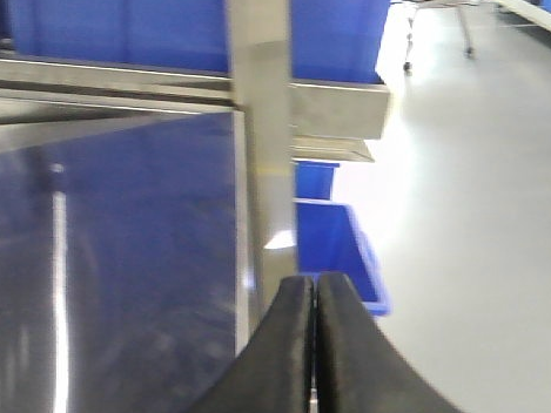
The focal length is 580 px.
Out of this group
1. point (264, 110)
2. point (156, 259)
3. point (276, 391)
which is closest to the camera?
point (276, 391)

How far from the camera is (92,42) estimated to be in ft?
2.305

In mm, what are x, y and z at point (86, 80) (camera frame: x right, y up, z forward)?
(-215, 145, 674)

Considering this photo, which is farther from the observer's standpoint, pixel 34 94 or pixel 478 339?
pixel 478 339

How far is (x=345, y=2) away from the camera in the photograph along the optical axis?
2.261 ft

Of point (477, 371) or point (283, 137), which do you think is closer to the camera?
point (283, 137)

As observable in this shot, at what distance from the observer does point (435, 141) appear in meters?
2.353

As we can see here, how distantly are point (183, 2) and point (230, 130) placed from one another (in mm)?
189

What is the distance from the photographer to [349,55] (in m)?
0.723

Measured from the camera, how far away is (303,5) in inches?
27.16

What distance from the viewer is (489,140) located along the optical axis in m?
2.343

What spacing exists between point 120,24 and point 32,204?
0.304m

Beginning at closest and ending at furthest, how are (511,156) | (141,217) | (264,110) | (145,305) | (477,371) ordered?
(145,305) → (141,217) → (264,110) → (477,371) → (511,156)

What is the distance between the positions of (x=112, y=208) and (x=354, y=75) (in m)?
0.391

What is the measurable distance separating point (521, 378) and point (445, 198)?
78.5 cm

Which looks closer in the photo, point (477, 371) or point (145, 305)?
point (145, 305)

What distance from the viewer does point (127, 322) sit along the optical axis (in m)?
0.353

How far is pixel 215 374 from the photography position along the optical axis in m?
0.314

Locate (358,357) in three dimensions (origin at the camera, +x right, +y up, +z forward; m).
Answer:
(0.012, -0.022, 0.085)

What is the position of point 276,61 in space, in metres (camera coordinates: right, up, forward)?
(0.001, 0.157, 0.621)

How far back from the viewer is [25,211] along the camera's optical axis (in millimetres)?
466

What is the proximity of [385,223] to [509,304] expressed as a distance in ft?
1.565

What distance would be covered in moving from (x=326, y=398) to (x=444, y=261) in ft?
5.354
